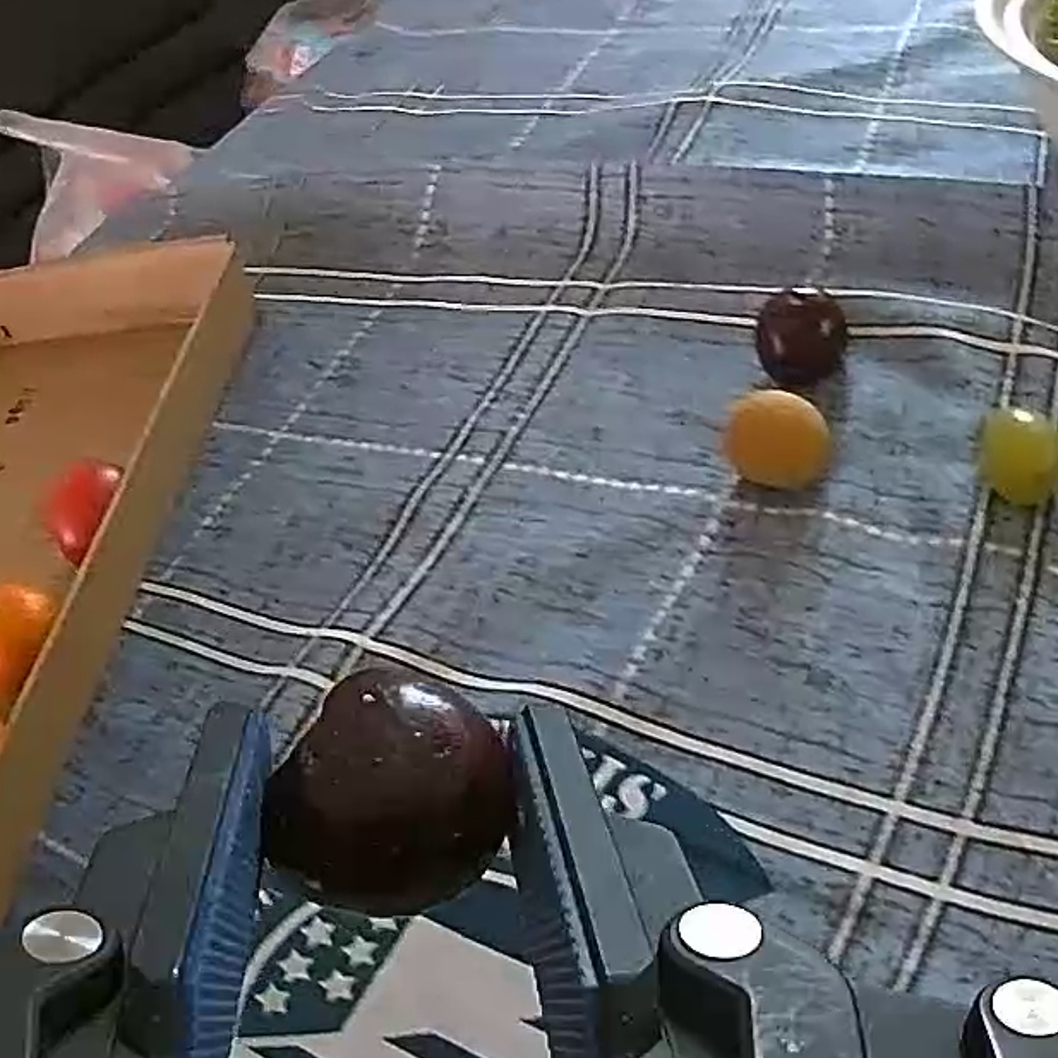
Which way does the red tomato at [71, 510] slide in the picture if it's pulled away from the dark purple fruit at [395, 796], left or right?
Left.
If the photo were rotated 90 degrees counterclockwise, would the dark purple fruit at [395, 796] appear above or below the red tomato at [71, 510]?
Above.
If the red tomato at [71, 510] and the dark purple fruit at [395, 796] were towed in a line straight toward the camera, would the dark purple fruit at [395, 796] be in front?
Yes.
